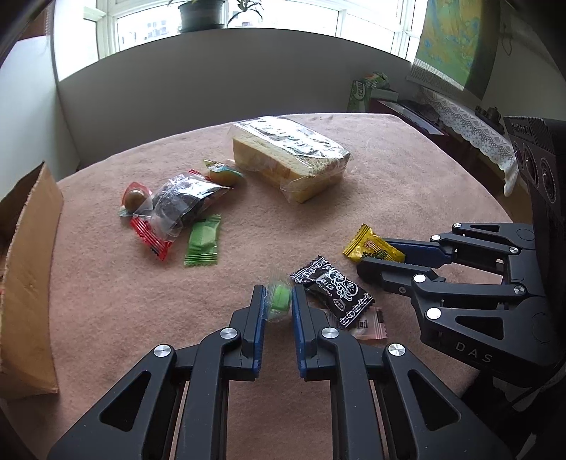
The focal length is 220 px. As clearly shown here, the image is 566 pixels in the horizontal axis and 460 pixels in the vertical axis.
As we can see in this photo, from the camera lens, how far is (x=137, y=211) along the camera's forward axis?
153 mm

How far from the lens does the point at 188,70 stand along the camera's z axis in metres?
0.48

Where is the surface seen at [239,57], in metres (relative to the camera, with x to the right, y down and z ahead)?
(-0.128, -0.568, 0.517)

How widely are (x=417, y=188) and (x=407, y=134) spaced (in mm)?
197

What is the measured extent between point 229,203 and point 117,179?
158 millimetres

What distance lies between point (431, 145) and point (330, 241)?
344 millimetres

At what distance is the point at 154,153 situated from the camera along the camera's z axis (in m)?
0.24

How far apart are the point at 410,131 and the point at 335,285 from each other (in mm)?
398

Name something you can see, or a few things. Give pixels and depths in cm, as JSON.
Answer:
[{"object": "red packet", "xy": [150, 237], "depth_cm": 14.3}]

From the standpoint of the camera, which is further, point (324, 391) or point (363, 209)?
point (363, 209)

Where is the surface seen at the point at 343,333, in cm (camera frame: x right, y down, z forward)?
(2.4, 3.7, 7.4)

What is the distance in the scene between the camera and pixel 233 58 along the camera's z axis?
20.19 inches

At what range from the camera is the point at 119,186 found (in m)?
0.20

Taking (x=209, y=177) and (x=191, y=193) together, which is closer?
(x=191, y=193)

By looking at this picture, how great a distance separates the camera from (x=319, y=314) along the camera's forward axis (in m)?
0.09

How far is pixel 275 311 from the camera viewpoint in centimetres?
11.0

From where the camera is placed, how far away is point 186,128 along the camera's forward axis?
24.85 inches

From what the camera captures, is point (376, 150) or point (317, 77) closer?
point (376, 150)
